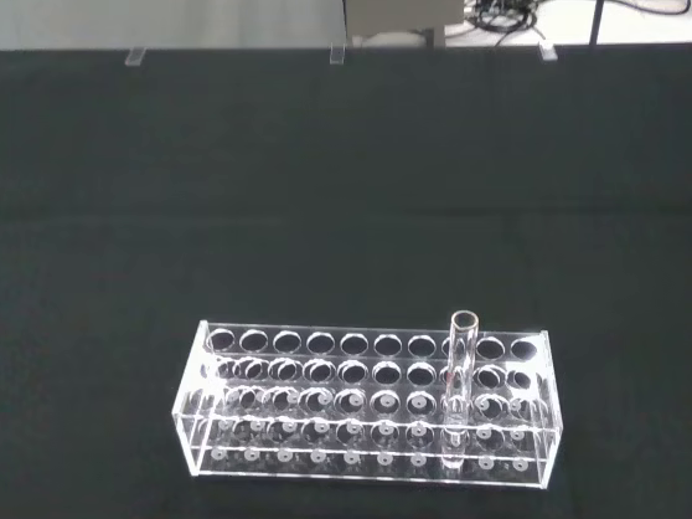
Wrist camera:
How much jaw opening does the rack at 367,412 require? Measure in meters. It's about 0.104 m across.
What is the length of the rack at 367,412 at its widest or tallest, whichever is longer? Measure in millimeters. It comes to about 247 mm.
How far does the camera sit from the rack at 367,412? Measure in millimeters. That's 507 mm.
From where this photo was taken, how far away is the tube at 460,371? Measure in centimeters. It's about 47.4 cm away.
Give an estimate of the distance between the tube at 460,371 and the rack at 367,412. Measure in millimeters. approx 74 mm
